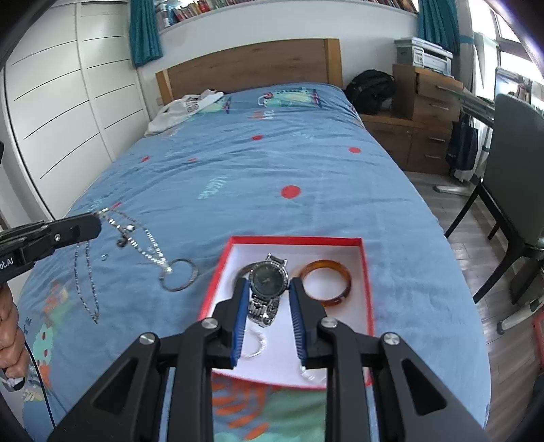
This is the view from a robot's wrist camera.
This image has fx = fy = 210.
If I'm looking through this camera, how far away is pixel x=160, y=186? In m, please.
Roughly 0.570 metres.
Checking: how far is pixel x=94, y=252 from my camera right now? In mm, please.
Pixel x=94, y=252 sits about 401 millimetres away.
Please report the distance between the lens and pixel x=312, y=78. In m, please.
Somewhere near 1.276 metres.
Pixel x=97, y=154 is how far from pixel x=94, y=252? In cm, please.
roughly 125.4 centimetres
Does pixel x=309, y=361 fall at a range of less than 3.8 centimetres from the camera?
no
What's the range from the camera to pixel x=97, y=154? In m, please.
About 1.099 metres from the camera.
